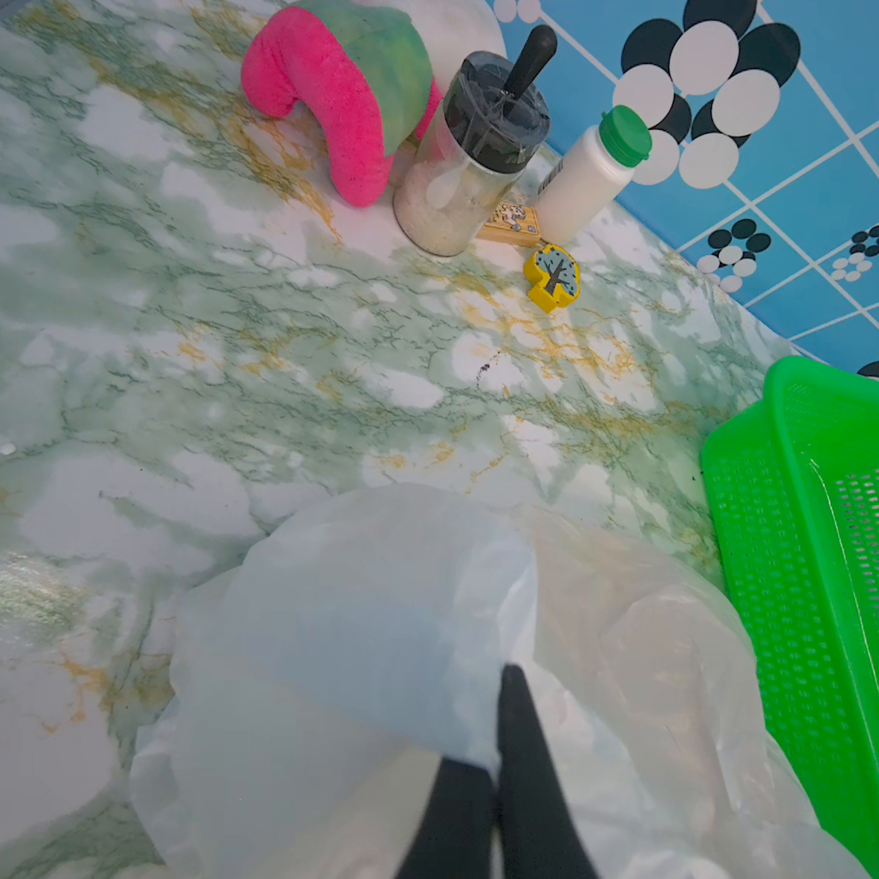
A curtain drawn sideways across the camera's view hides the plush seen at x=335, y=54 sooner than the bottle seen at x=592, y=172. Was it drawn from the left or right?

left

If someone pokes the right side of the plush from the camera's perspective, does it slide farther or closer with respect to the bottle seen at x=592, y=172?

farther

